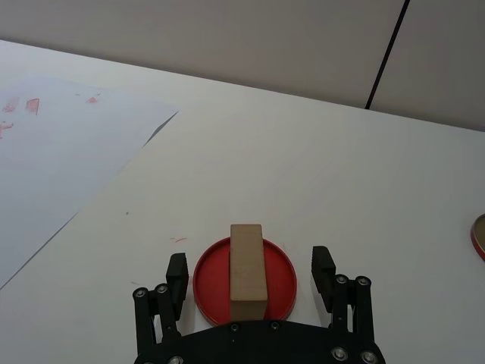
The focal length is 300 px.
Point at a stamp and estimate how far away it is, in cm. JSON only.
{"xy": [249, 262], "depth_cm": 15.8}
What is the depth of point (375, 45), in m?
0.301
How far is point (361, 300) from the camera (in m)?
0.146
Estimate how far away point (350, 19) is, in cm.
29.2
